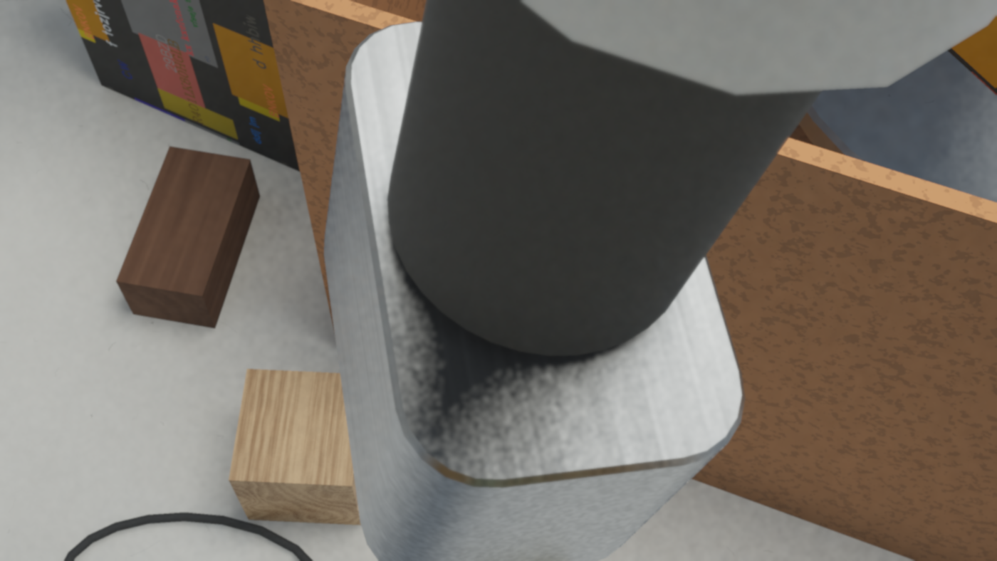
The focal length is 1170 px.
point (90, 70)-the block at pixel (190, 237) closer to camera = block at pixel (190, 237)
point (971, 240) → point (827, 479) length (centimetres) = 16.5
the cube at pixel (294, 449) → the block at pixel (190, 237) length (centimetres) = 11.8
